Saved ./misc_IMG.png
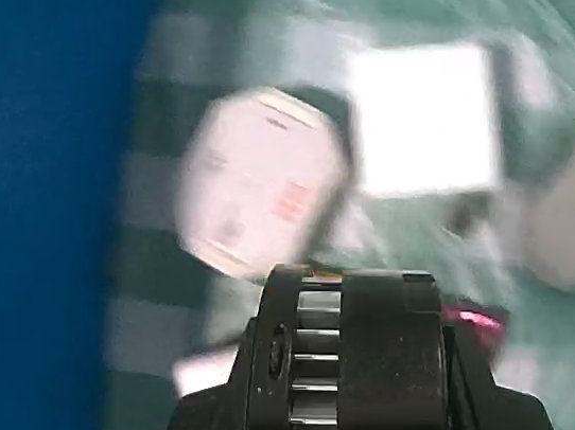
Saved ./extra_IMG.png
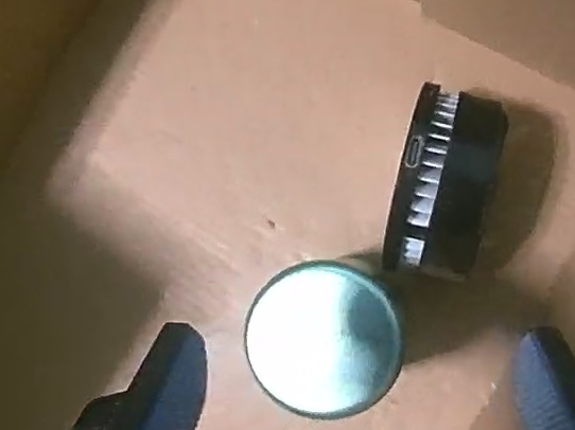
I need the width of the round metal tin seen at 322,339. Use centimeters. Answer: Roughly 4.3 centimetres
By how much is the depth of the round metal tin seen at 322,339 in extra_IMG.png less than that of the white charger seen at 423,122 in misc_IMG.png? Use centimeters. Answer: 5.4 centimetres
